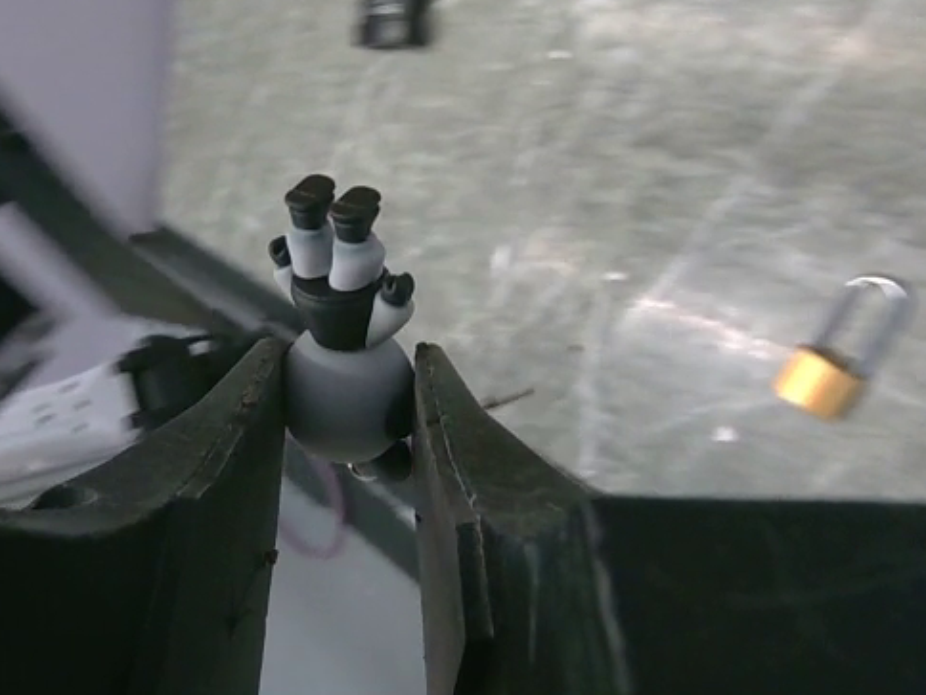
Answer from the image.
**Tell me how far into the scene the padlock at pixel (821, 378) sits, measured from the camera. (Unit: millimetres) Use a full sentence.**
The range from the camera to the padlock at pixel (821, 378) is 361 mm.

